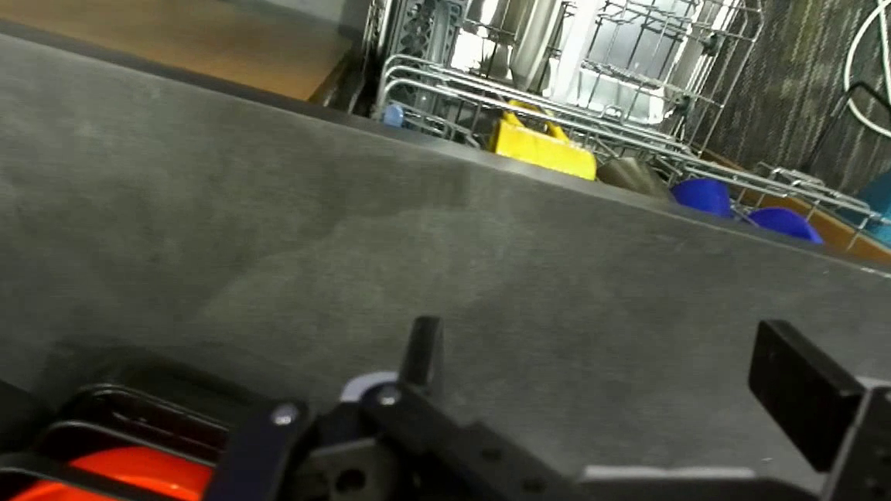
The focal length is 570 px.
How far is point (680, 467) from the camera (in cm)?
48.9
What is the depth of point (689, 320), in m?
0.418
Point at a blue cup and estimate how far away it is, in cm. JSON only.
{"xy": [699, 192], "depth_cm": 57.9}
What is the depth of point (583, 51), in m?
0.703
